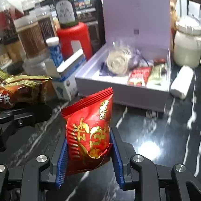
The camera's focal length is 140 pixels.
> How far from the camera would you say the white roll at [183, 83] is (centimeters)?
32.7 cm.
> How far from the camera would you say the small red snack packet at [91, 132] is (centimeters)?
9.8 cm.
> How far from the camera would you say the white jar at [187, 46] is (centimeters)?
34.6 cm.
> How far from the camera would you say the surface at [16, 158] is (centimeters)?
25.0 cm.
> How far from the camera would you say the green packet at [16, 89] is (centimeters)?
11.1 cm.
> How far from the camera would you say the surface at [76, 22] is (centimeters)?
36.9 cm.
